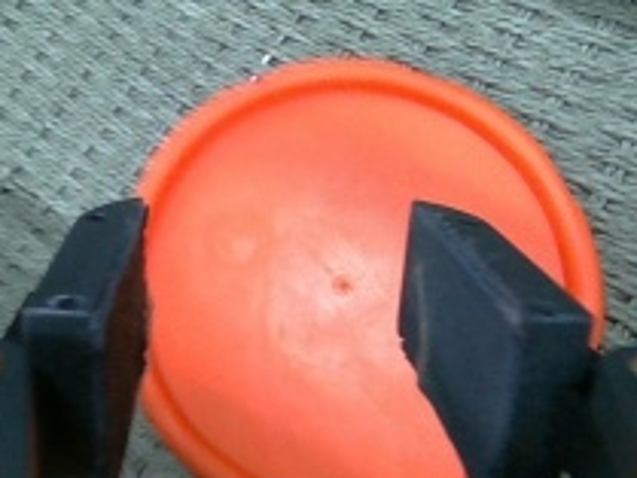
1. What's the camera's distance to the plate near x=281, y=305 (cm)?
roughly 21.1 cm
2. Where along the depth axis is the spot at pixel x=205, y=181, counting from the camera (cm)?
roughly 22.2 cm
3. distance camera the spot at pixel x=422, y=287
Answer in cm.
roughly 9.8 cm
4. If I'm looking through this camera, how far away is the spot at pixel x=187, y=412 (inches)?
roughly 8.1 in
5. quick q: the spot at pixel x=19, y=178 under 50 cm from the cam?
yes
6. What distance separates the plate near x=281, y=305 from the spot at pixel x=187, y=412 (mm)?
roughly 44 mm
